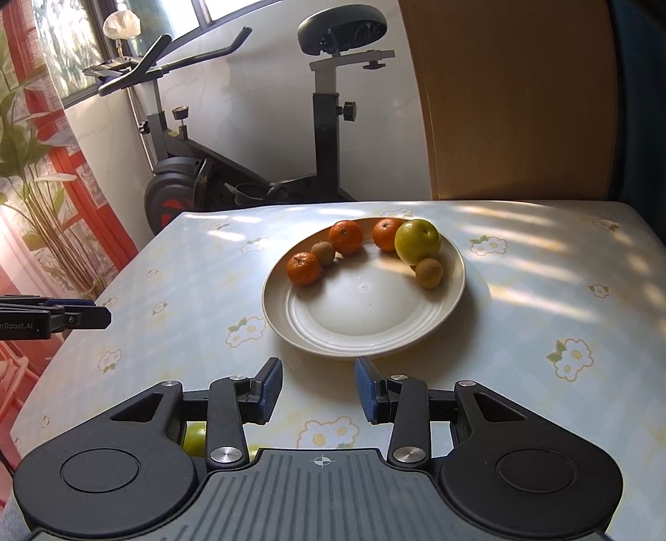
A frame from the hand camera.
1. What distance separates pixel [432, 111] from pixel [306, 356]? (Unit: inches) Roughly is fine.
Estimated: 14 in.
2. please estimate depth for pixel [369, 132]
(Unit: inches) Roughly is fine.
Depth: 38 in.
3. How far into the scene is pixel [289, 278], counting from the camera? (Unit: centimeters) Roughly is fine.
34 cm or so.
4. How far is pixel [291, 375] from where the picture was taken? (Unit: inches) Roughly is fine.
Somewhere near 10 in.
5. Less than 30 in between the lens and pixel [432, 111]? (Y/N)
Y.
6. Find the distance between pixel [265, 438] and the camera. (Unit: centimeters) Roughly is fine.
Its depth is about 22 cm.
